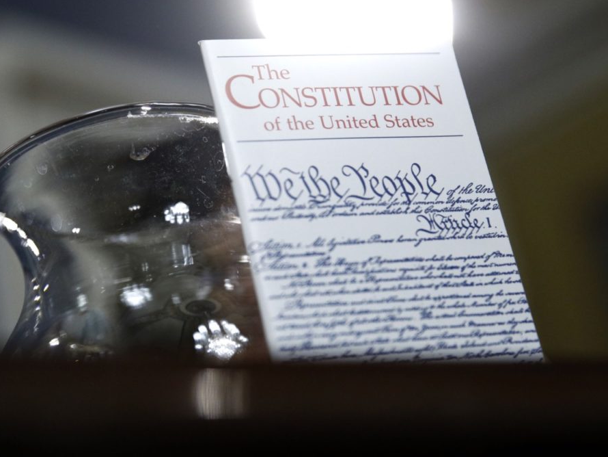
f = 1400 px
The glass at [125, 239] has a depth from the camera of 48.3 cm.
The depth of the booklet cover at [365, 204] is 47.3 cm.
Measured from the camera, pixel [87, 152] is 49.5 cm away.
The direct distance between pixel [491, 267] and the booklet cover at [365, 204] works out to 5.0 cm.
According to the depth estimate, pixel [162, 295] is 46.9 cm from the camera.
